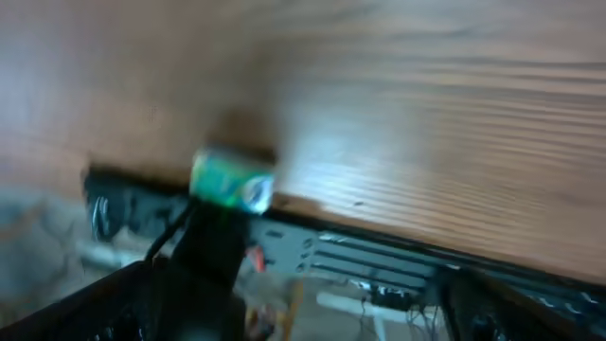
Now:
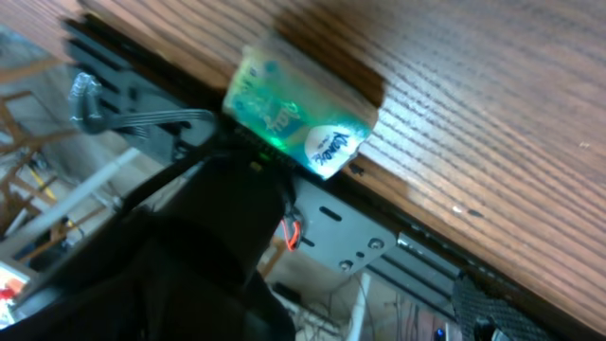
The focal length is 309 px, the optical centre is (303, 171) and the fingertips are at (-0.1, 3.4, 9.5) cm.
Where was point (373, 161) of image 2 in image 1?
[289, 194]
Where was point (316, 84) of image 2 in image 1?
[236, 158]
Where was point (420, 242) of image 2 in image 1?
[336, 233]
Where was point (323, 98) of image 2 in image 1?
[240, 164]
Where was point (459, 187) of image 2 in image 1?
[342, 191]
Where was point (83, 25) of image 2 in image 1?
[92, 170]
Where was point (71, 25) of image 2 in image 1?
[86, 172]
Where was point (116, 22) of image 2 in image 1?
[114, 162]
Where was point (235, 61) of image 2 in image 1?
[190, 163]
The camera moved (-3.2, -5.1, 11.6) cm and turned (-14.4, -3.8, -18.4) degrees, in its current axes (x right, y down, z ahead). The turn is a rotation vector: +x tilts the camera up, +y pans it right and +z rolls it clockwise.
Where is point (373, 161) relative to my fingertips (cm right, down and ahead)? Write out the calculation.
In image 1: (289, 194)
Lens distortion: small
Without the rotation = (289, 194) rotated by (14.4, 3.8, 18.4) degrees = (315, 115)
Parallax in x = 315 - 373 = -58 px
Pixels from centre = 315 - 303 = 12 px
Depth = (focal length * move right - pixels from centre * move ahead) / parallax = (309 * (-3.2) - 12 * 11.6) / (-58) = (-988.8 - 139.2) / (-58) = -1128 / (-58) = 19.4 cm
Right of the camera = (x - centre x) * depth / focal length = (373 - 303) * 19.4 / 309 = 4.4 cm
Down from the camera = (y - centre y) * depth / focal length = (161 - 171) * 19.4 / 309 = -0.6 cm
From the fingertips = (right, down, depth) - fingertips = (4.4, -0.6, 19.4) - (-0.1, 3.4, 9.5) = (4.5, -4.0, 9.9) cm
Is that point where the fingertips would close? no
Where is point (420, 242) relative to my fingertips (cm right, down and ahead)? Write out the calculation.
In image 1: (336, 233)
Lens distortion: small
Without the rotation = (336, 233) rotated by (14.4, 3.8, 18.4) degrees = (347, 166)
Parallax in y = 166 - 242 = -76 px
Pixels from centre = 166 - 171 = -5 px
Depth = (focal length * move down - pixels from centre * move ahead) / parallax = (309 * (-5.1) - (-5) * 11.6) / (-76) = (-1575.9 - (-58)) / (-76) = -1517.9 / (-76) = 20.0 cm
Right of the camera = (x - centre x) * depth / focal length = (420 - 303) * 20.0 / 309 = 7.6 cm
Down from the camera = (y - centre y) * depth / focal length = (242 - 171) * 20.0 / 309 = 4.6 cm
From the fingertips = (right, down, depth) - fingertips = (7.6, 4.6, 20.0) - (-0.1, 3.4, 9.5) = (7.7, 1.2, 10.5) cm
Is that point where the fingertips would close? no
